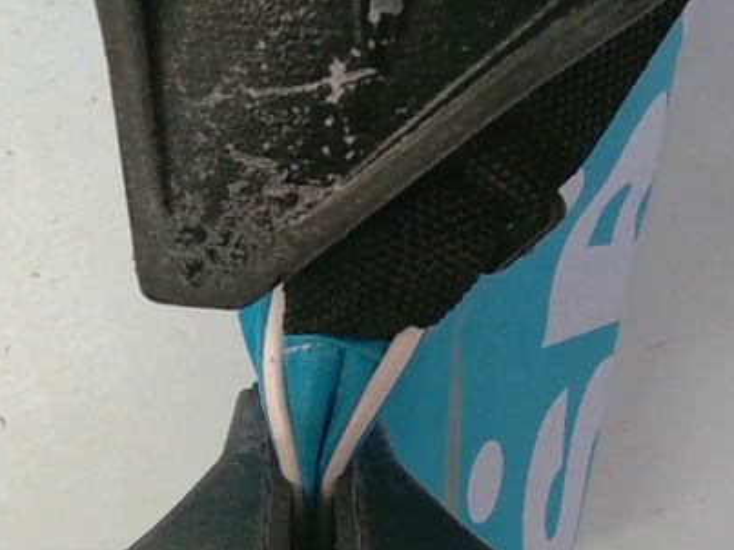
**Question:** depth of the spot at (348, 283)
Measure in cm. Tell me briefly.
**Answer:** It's roughly 10cm from the lens.

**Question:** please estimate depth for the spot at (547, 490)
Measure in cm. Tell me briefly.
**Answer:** It's roughly 23cm from the lens.

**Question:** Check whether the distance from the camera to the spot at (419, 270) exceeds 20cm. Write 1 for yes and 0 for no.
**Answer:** 0

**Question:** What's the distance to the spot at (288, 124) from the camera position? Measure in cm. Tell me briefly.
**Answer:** The camera is 8cm from the spot at (288, 124).

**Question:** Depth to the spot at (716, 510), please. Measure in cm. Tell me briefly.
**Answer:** About 33cm.

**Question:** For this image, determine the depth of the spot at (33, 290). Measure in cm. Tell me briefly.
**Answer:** It's roughly 26cm from the lens.

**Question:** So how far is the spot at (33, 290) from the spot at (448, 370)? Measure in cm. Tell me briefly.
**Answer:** 16cm or so.

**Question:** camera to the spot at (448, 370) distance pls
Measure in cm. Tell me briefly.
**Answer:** Roughly 17cm from the viewpoint.

